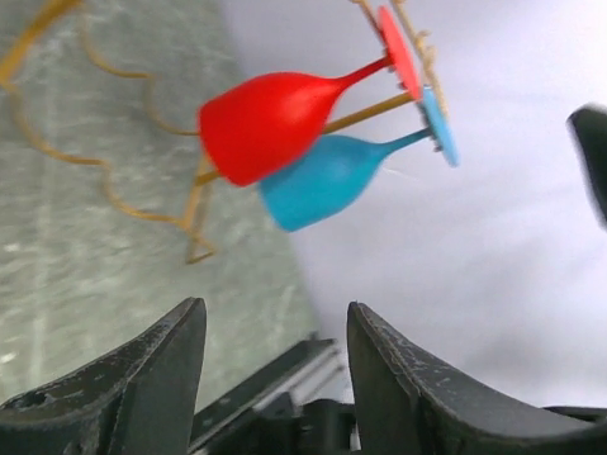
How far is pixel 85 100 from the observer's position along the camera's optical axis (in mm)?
540

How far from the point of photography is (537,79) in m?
0.696

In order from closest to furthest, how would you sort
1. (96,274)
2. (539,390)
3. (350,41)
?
1. (96,274)
2. (539,390)
3. (350,41)

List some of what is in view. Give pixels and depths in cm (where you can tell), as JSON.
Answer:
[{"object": "red glass", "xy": [270, 126]}, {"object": "rack", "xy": [42, 18], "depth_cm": 43.9}]

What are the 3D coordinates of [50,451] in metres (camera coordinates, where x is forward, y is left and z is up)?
(0.052, 0.028, -0.025)

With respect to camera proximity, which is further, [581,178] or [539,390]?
[539,390]

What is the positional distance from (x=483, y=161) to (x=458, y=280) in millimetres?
183

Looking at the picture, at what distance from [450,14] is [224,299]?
0.518 m

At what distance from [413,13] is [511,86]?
18.2 cm

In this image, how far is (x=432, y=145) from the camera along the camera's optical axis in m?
0.768

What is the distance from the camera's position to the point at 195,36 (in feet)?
2.536

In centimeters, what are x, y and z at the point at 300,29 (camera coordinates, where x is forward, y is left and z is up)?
(84.0, 0.5, 32.8)

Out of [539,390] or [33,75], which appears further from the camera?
[539,390]

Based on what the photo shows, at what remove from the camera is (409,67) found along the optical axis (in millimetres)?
387

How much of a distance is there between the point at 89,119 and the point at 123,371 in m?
0.514

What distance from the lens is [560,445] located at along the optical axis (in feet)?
0.139

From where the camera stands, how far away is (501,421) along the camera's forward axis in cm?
6.6

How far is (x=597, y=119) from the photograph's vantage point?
0.914 ft
